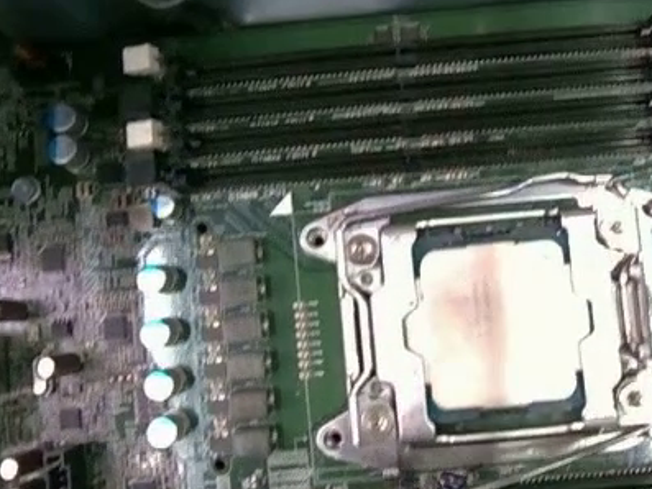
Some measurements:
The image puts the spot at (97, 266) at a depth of 0.19 m.
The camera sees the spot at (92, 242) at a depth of 0.19 m.
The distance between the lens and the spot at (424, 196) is 0.18 m.
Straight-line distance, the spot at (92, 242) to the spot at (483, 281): 0.11 m.
